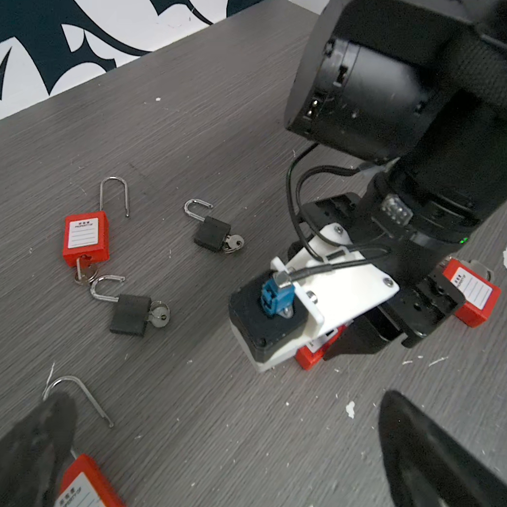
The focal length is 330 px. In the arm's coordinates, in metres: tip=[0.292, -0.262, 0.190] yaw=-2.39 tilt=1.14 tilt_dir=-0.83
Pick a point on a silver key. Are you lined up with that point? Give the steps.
Silver key: at (159, 314)
Going straight down, the gripper lands at: (217, 469)
Gap right in the picture ≈ -0.051 m
Gap up in the picture ≈ 0.105 m
Picture right, in the arm's axes = (cos(yaw), sin(yaw)) = (cos(-2.39), sin(-2.39)) = (-0.731, -0.683)
Picture up, in the arm's axes = (-sin(yaw), cos(yaw)) = (0.683, -0.731)
Move = gap right × picture right + gap up × picture up = -0.051 × (-0.731, -0.683) + 0.105 × (0.683, -0.731) = (0.109, -0.042) m
New position = tip + move = (0.292, -0.262) + (0.109, -0.042) = (0.401, -0.304) m
Length of the move = √(0.109² + (-0.042)²) = 0.117 m
Lined up (within 0.02 m)? 0.117 ≥ 0.02, so no
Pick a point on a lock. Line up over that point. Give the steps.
Lock: at (215, 237)
Going straight down, the gripper lands at: (217, 469)
Gap right in the picture ≈ -0.002 m
Gap up in the picture ≈ 0.180 m
Picture right, in the arm's axes = (cos(yaw), sin(yaw)) = (cos(-2.39), sin(-2.39)) = (-0.731, -0.683)
Picture up, in the arm's axes = (-sin(yaw), cos(yaw)) = (0.683, -0.731)
Move = gap right × picture right + gap up × picture up = -0.002 × (-0.731, -0.683) + 0.180 × (0.683, -0.731) = (0.124, -0.130) m
New position = tip + move = (0.292, -0.262) + (0.124, -0.130) = (0.416, -0.392) m
Length of the move = √(0.124² + (-0.130)²) = 0.180 m
Lined up before moving (within 0.02 m)? 0.180 ≥ 0.02, so no
